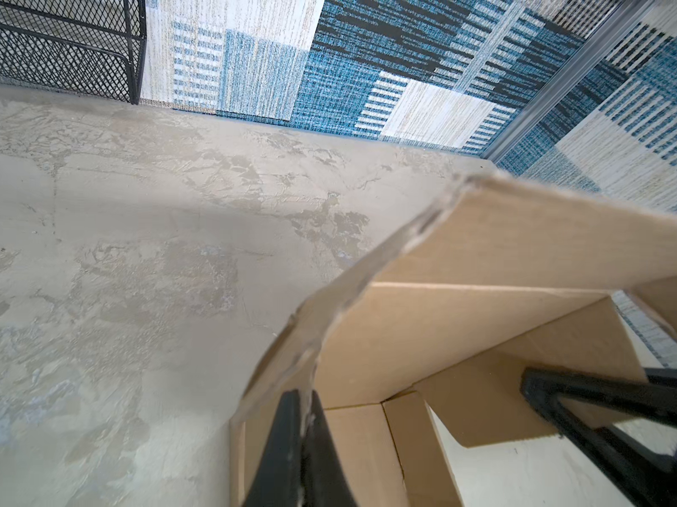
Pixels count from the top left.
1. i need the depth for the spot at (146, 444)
Maybe 18.9 centimetres.
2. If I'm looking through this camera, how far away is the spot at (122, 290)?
I'd say 23.1 centimetres.
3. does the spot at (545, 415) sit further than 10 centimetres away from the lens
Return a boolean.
True
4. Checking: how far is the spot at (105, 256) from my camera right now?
Approximately 23.8 centimetres.
